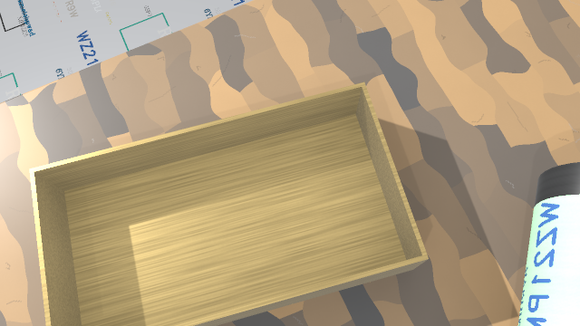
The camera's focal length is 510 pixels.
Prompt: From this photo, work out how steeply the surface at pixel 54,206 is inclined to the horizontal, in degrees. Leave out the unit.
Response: 90

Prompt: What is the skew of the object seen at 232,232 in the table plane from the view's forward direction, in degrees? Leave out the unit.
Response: 79

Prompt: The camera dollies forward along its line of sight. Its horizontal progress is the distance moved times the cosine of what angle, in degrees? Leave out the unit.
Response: 71

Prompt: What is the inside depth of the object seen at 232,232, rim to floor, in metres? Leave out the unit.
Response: 0.03

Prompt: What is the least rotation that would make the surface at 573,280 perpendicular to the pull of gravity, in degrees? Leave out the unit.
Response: 46

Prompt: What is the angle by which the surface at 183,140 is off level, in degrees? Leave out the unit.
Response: 90

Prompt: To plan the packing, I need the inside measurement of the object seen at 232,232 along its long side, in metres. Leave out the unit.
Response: 0.16

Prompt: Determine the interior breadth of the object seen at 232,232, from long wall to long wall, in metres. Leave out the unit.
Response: 0.09

